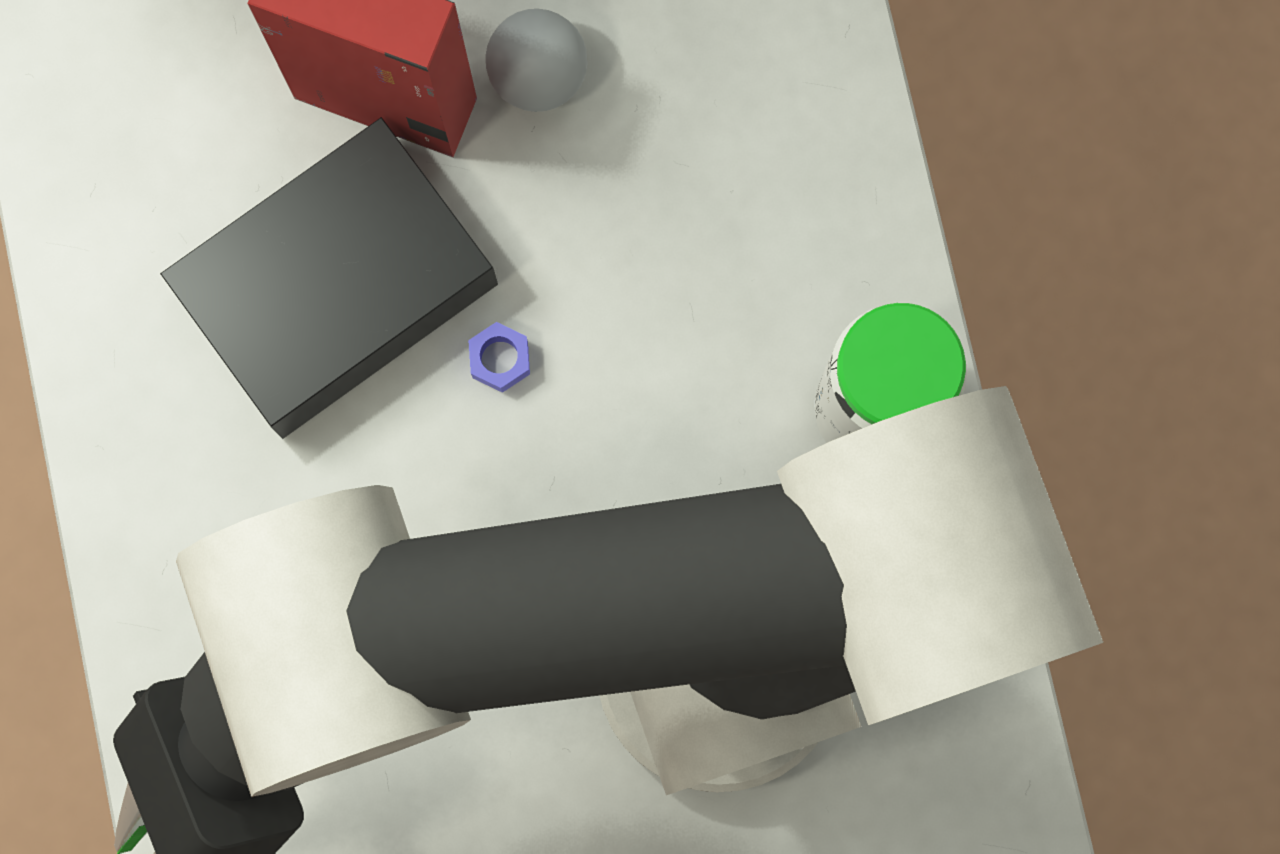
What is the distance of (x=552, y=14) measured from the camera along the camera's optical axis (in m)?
1.375

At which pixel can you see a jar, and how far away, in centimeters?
(888, 368), 124.8 centimeters

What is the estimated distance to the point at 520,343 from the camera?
54.17 inches

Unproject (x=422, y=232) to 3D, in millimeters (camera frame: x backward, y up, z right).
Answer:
(-1355, 106, -118)

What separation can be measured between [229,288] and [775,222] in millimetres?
306

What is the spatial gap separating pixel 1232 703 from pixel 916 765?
0.851 metres

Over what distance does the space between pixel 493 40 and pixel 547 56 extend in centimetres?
3.5

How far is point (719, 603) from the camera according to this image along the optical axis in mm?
1001

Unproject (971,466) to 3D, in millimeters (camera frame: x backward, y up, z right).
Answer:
(-969, -15, 129)

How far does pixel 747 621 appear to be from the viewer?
1.000 m

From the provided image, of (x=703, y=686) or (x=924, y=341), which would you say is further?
(x=924, y=341)

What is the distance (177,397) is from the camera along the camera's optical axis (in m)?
1.389

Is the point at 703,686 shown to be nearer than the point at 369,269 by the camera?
Yes

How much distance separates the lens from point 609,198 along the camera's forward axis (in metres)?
1.406

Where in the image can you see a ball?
(536,60)

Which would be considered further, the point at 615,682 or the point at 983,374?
the point at 983,374

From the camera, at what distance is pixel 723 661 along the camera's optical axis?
1016 millimetres

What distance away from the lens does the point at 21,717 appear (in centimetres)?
212.9

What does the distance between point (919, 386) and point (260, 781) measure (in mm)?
392
